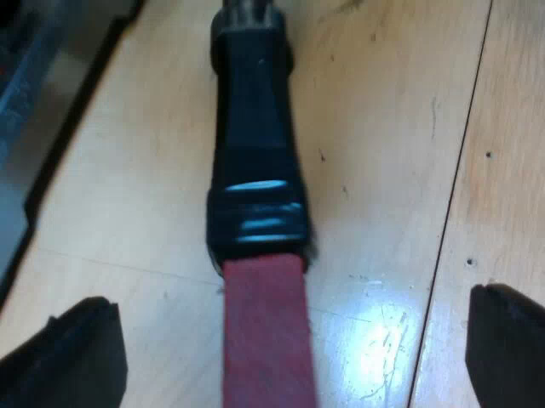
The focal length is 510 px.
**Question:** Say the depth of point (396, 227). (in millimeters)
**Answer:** Around 304 millimeters.

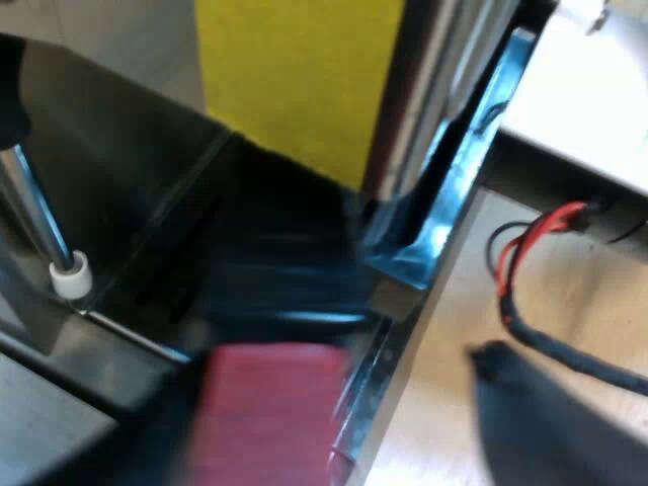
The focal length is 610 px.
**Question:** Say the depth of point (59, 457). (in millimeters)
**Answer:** Around 225 millimeters.

